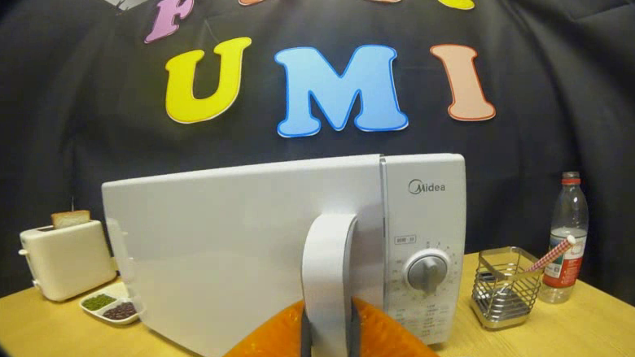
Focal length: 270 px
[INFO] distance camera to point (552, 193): 57 centimetres
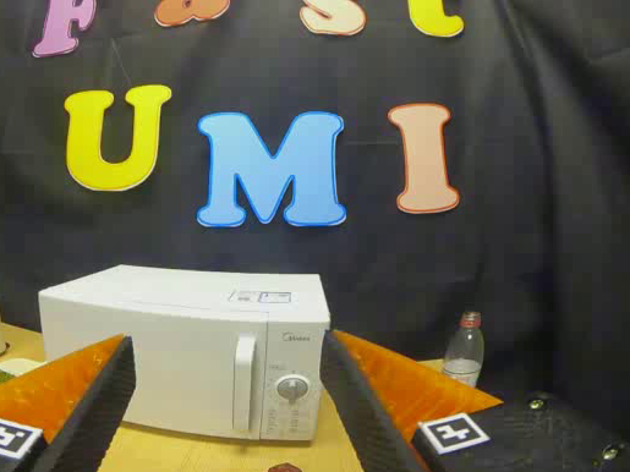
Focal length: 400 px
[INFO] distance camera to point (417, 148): 93 centimetres
